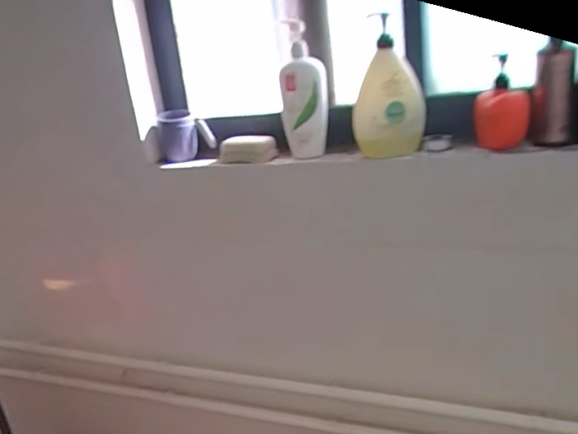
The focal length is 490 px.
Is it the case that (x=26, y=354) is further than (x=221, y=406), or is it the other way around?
(x=26, y=354)

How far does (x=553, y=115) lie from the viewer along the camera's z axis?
2.693 feet

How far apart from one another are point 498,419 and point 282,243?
22.97 inches

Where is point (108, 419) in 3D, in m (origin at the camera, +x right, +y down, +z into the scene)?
(-0.518, 0.582, 1.397)

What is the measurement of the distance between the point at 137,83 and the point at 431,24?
25.18 inches

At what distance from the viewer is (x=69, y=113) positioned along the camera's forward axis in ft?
4.027

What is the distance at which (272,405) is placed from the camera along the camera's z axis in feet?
3.855

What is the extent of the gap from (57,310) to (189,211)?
2.184ft

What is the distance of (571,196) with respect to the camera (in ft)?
2.888

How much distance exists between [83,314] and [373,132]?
3.496ft

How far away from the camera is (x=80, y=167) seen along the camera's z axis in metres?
1.261

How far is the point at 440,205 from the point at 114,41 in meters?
0.789

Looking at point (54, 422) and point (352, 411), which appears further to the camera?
point (54, 422)

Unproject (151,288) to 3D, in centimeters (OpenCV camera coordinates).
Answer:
(-39.1, 20.3, 137.8)

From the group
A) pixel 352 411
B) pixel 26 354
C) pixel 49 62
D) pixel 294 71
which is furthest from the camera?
pixel 26 354

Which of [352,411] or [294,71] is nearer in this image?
[294,71]

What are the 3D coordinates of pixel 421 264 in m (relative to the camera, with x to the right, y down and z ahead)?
(0.278, 0.099, 1.022)

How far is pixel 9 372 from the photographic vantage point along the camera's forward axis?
1461mm

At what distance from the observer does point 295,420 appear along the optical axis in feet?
3.814

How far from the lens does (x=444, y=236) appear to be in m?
0.976

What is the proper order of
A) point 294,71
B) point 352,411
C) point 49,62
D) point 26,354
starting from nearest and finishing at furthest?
point 294,71
point 352,411
point 49,62
point 26,354

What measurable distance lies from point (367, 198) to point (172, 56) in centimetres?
55.2

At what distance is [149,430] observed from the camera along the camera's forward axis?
1.367 m
